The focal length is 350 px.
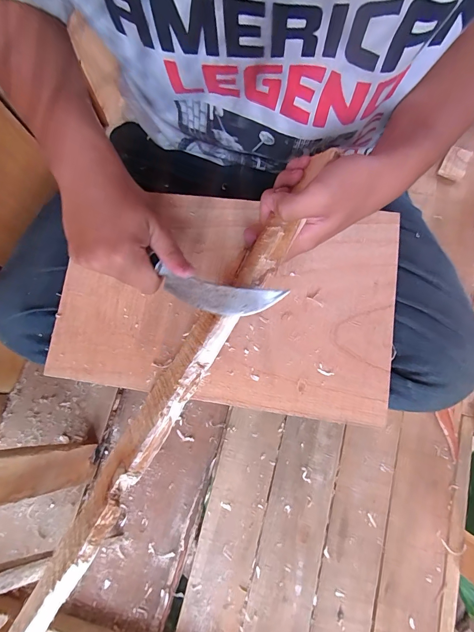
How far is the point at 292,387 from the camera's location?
324 millimetres

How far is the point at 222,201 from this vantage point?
0.36m

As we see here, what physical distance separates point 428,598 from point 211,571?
311 millimetres

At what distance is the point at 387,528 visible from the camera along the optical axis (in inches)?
20.37

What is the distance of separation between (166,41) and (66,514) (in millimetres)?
599

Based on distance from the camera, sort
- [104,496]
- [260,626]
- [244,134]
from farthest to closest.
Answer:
1. [260,626]
2. [244,134]
3. [104,496]

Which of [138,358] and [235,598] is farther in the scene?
[235,598]

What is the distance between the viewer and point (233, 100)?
34.1cm

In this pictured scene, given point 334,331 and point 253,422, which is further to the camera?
point 253,422

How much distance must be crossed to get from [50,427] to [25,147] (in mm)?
400

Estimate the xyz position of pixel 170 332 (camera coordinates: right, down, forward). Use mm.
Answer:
(-65, 16, 346)

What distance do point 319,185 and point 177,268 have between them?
0.13 meters

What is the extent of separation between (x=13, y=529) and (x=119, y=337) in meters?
0.40

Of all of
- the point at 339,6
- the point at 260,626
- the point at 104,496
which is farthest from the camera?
the point at 260,626

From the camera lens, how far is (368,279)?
13.21 inches

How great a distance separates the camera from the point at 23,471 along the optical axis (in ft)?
1.31

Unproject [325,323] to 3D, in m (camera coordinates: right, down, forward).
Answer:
(0.084, 0.007, 0.334)

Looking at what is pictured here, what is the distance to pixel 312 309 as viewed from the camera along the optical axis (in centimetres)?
33.7

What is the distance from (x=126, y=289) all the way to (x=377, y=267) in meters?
0.25

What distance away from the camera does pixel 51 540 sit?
509mm

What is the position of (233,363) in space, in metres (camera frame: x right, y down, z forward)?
(-0.004, 0.045, 0.334)

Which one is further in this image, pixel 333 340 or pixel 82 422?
pixel 82 422

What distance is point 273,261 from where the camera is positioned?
28.8cm
